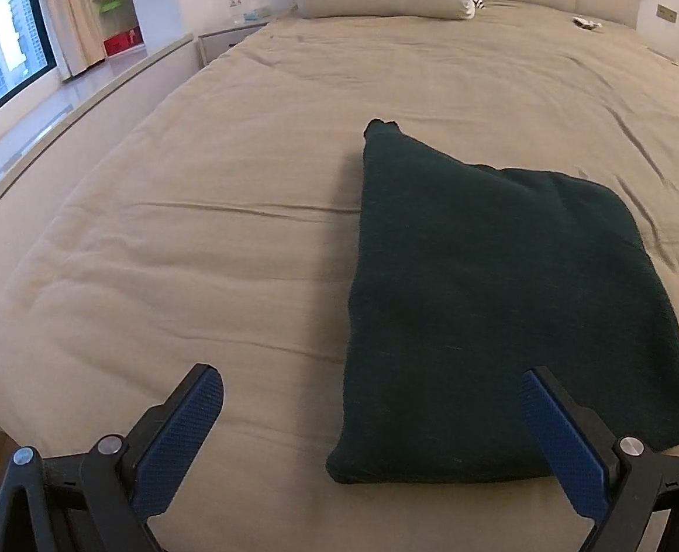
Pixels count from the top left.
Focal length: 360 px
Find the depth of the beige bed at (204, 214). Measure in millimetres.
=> 394 millimeters
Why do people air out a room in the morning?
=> Opening the windows lets stale air out and fresh air in.
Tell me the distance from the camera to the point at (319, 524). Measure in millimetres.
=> 185 millimeters
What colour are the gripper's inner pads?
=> Dark blue.
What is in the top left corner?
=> A window with a curtain.
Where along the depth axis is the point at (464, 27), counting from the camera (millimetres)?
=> 872 millimeters
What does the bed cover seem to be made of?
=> It seems to be made of soft, wrinkled fabric.
